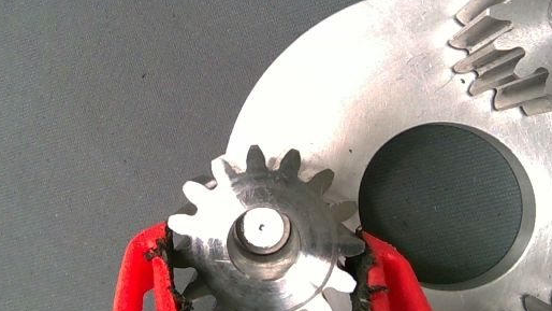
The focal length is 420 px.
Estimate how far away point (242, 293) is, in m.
0.085
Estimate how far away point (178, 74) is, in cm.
14.5
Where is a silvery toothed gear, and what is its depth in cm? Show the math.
Pixel: (265, 246)
Opposite edges: (176, 263), (344, 227)
Size in the image = √((344 - 176)² + (263 - 227)²) = 172 px
Actual size ≈ 3.7 cm
Distance from the camera = focal length · actual size / size in the image = 420 · 3.7 / 172 = 9.0 cm
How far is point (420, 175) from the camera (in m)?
0.131
